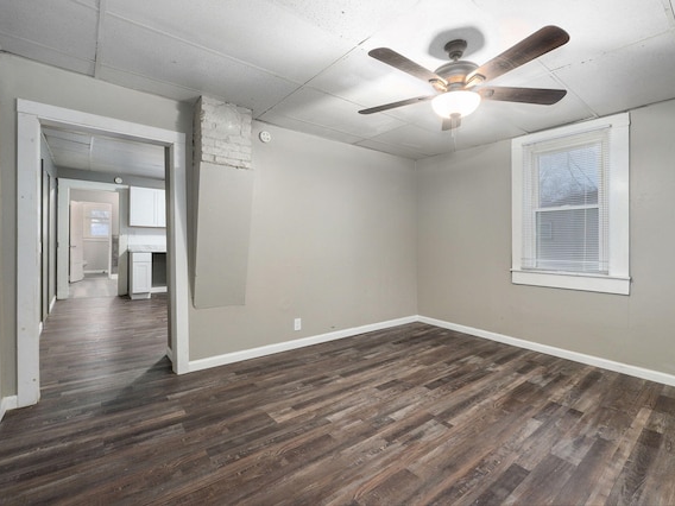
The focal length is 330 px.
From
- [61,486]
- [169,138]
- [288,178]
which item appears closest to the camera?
[61,486]

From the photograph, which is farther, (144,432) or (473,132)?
(473,132)

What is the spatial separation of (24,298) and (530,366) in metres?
4.29

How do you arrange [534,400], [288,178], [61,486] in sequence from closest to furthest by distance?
[61,486], [534,400], [288,178]

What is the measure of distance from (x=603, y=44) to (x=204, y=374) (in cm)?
391

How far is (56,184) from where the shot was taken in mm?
6488

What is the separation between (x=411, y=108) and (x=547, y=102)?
1237 mm

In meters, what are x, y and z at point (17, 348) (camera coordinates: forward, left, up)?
(2.43, 2.29, -0.69)

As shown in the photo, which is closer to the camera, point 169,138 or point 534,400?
point 534,400

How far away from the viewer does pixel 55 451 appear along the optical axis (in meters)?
1.95

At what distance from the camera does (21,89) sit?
2.43 m

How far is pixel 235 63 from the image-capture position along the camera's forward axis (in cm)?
243

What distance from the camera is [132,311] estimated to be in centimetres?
582

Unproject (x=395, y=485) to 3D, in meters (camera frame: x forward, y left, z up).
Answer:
(1.67, -0.29, -1.16)

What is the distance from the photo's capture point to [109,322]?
5028 mm

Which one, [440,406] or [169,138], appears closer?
[440,406]

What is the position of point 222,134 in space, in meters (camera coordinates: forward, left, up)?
(3.04, 1.04, 1.07)

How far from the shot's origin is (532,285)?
378cm

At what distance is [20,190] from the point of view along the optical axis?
2.44m

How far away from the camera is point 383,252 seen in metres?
4.67

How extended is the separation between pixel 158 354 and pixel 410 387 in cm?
268

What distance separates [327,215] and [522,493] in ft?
10.4

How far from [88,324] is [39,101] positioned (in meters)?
3.49
